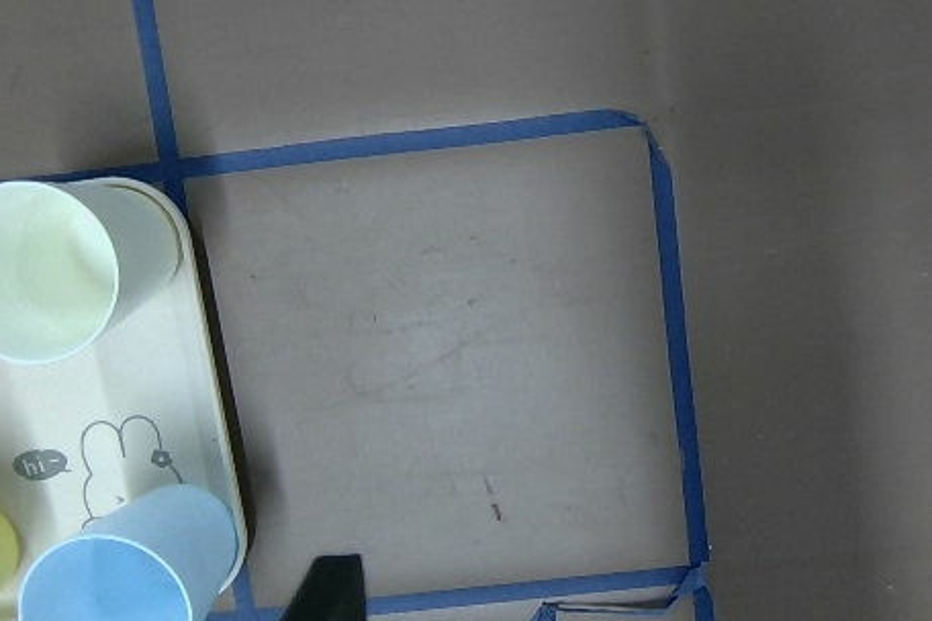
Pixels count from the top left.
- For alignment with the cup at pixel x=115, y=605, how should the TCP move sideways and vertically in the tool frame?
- 24.6 centimetres left and 15.8 centimetres down in the gripper's frame.
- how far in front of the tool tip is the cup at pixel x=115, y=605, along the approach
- 28.3 centimetres from the fingertips.
